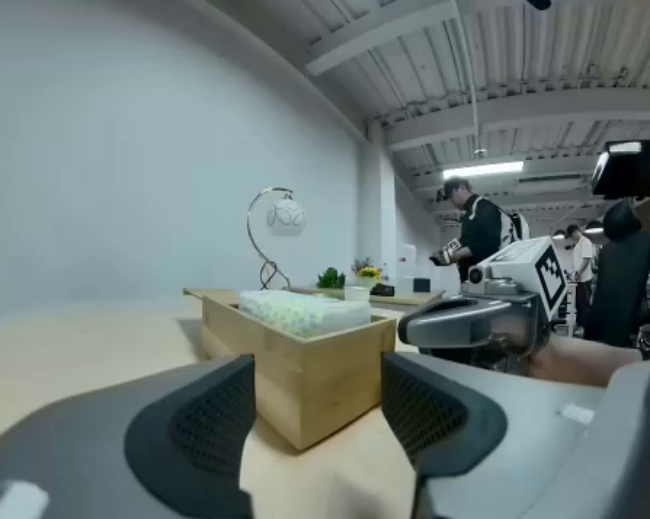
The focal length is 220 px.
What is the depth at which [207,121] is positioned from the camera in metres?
1.12

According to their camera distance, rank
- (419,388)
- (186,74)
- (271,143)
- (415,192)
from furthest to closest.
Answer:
(415,192), (271,143), (186,74), (419,388)

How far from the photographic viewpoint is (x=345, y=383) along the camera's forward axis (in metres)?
0.17

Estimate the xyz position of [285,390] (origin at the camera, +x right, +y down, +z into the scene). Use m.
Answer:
(-0.028, 0.096, 0.146)

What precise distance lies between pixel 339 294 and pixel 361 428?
1.18 m

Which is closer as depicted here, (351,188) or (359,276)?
(359,276)

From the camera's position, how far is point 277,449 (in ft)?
0.45

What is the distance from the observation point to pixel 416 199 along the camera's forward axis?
4.43 meters

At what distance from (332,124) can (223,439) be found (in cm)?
265.7

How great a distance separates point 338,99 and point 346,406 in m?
2.73

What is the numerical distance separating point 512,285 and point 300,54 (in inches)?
97.09

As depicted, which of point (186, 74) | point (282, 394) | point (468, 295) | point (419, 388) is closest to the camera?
point (419, 388)

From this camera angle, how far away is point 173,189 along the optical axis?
1.01 meters

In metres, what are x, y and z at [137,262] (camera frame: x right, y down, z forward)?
(-0.921, 0.020, 0.879)

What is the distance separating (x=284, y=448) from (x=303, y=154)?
2.01m

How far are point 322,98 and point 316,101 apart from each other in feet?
0.23

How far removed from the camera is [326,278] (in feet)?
5.68

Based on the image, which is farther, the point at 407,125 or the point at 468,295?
the point at 407,125

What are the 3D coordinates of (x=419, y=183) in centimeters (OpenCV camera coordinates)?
(193.8, -153.3, 418.6)

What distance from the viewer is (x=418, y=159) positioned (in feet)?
12.16

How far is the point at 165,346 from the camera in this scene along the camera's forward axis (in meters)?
0.29

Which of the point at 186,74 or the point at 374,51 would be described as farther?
the point at 374,51

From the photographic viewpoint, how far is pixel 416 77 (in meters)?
1.99
